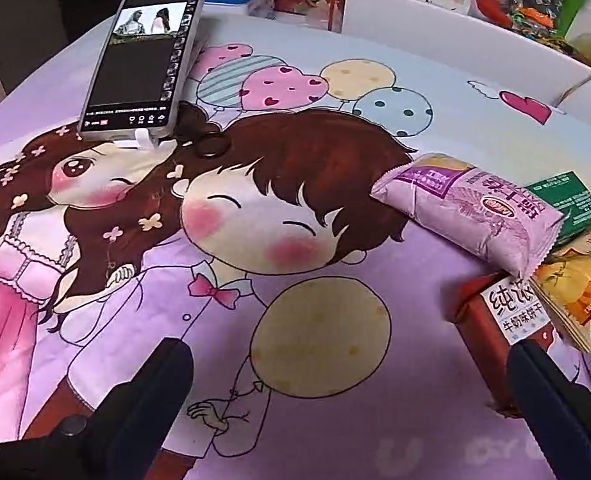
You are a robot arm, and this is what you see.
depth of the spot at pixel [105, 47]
roughly 26 centimetres

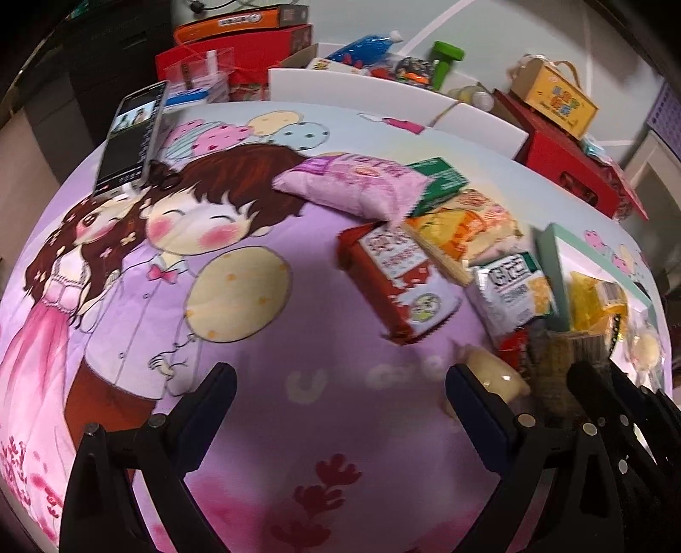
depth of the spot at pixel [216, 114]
roughly 25 centimetres

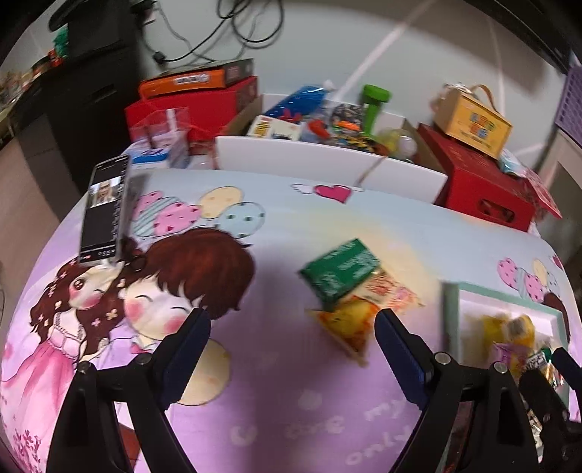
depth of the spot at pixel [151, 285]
roughly 21 centimetres

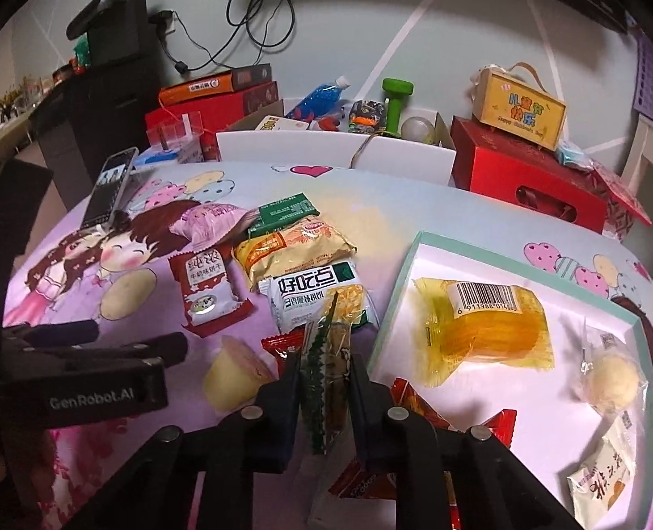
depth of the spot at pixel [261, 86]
roughly 55 centimetres

